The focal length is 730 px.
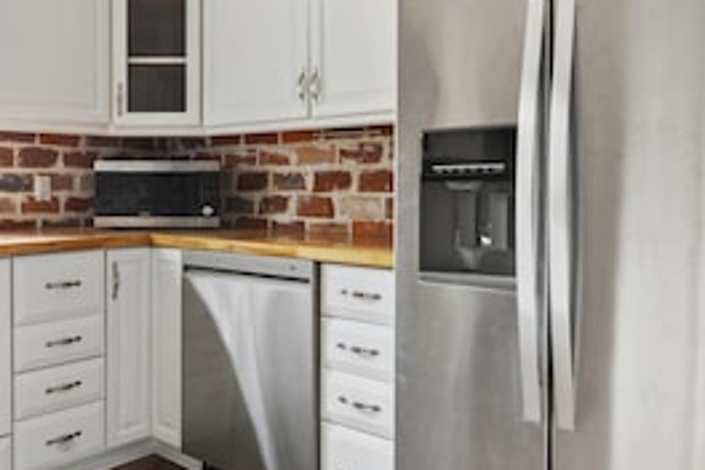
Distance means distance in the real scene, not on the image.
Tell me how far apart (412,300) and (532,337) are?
0.33m

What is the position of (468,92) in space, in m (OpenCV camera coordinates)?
(0.26, -0.35, 1.79)

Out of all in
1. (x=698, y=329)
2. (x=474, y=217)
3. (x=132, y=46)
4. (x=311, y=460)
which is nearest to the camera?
(x=698, y=329)

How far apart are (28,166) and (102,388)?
3.33 feet

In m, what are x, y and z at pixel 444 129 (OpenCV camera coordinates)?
(0.21, -0.26, 1.83)

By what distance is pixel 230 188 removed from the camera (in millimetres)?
3305

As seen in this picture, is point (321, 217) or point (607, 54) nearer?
point (607, 54)

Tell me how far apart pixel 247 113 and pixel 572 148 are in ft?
4.90

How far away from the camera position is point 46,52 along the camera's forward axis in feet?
8.73

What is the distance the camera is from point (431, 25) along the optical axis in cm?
183

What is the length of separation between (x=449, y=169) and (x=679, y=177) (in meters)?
0.49

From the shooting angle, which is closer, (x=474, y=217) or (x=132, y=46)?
(x=474, y=217)

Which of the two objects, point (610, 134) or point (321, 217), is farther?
point (321, 217)

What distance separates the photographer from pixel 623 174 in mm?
1613

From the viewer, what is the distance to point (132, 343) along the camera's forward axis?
274 cm

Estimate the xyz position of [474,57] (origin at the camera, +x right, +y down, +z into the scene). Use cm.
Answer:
(27, -43, 178)

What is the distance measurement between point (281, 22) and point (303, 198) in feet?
2.46

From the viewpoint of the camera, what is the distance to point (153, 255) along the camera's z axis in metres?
2.78

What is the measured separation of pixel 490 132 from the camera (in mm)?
1798

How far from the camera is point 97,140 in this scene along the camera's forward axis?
3222mm

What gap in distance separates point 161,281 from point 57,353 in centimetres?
48

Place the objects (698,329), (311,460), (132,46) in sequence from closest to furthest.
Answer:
1. (698,329)
2. (311,460)
3. (132,46)

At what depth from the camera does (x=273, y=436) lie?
8.08 ft
